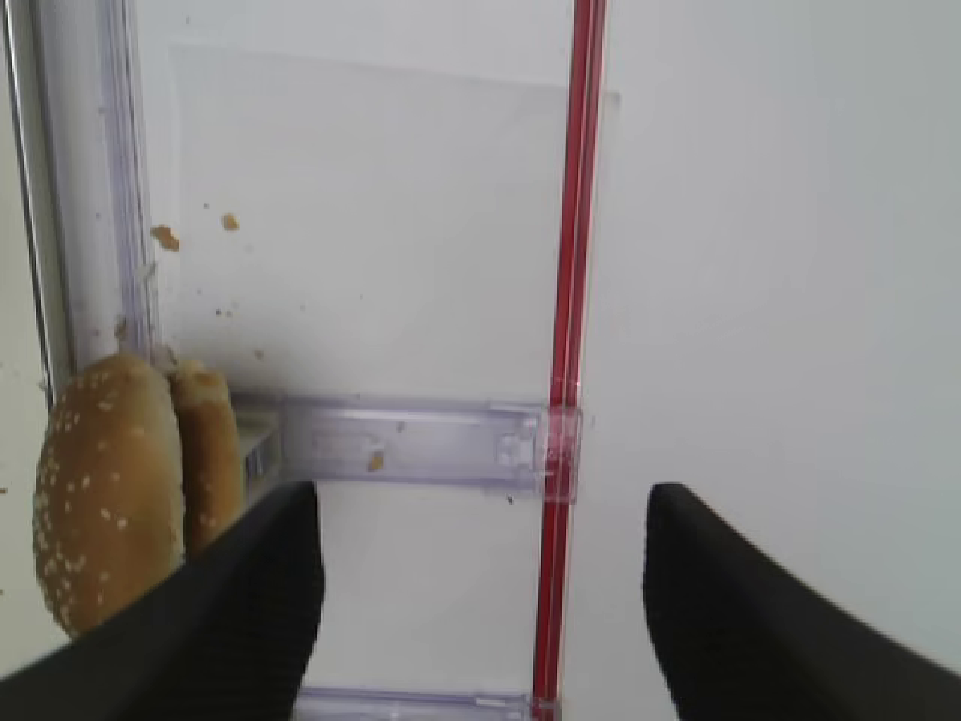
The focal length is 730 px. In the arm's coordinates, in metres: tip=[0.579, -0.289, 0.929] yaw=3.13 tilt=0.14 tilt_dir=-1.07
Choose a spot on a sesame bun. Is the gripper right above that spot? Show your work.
Sesame bun: pixel (104, 497)
Going straight down, the gripper lands at: (510, 317)
Offset right in the picture ~ -0.100 m
Offset up in the picture ~ -0.026 m
Picture right, in the arm's axes = (cos(yaw), sin(yaw)) = (cos(3.13), sin(3.13)) = (-1.000, 0.012)
Picture up, in the arm's axes = (-sin(yaw), cos(yaw)) = (-0.012, -1.000)
Move = offset right * picture right + offset up * picture up = -0.100 * (-1.000, 0.012) + (-0.026) * (-0.012, -1.000) = (0.100, 0.025) m
Target = tip + move = (0.579, -0.289) + (0.100, 0.025) = (0.679, -0.264) m
Distance to move = sqrt(0.100**2 + 0.025**2) = 0.103 m
Lined up (within 0.02 m)? 0.103 >= 0.02, so no
